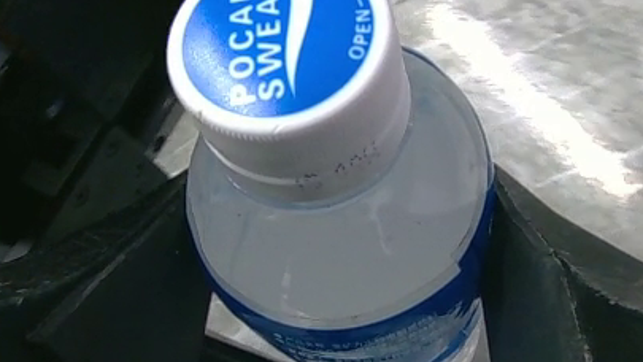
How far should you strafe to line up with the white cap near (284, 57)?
0.5 cm to the left
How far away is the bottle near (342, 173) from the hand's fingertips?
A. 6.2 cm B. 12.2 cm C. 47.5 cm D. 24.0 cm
A
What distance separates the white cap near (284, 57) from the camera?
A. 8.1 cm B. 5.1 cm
A
